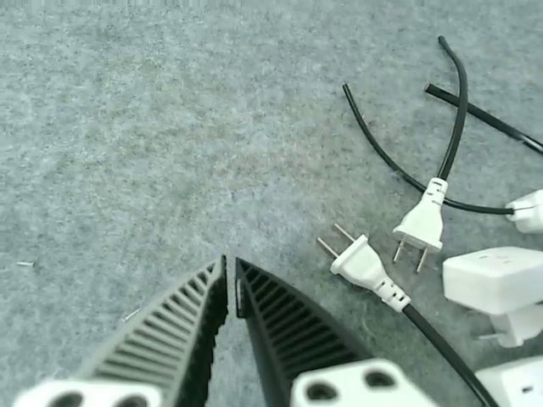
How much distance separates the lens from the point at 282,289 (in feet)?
0.352

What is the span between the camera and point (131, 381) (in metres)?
0.075

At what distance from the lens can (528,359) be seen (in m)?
0.148

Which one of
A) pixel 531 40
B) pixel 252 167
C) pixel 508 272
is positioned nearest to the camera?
pixel 508 272

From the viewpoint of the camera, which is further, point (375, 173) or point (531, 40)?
point (531, 40)

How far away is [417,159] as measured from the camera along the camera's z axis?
18.4cm

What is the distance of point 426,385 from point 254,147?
12.2 centimetres

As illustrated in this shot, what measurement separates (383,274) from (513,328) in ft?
0.157

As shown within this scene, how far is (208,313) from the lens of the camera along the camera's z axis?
98 mm

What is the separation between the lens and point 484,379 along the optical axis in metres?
0.144

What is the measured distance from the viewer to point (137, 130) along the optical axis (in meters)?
0.174

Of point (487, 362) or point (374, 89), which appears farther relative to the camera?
point (374, 89)

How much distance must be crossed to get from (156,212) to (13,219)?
5.5 cm

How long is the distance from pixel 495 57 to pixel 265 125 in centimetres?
12.9

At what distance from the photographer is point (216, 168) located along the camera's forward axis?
0.173 metres

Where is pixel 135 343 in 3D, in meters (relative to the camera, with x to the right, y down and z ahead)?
(-0.028, 0.032, 0.085)

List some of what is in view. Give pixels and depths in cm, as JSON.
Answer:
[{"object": "socket block", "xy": [496, 280], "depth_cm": 14.4}, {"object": "plug", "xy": [363, 263], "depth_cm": 15.6}]

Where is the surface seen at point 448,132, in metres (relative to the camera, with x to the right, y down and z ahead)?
(0.091, -0.033, 0.190)
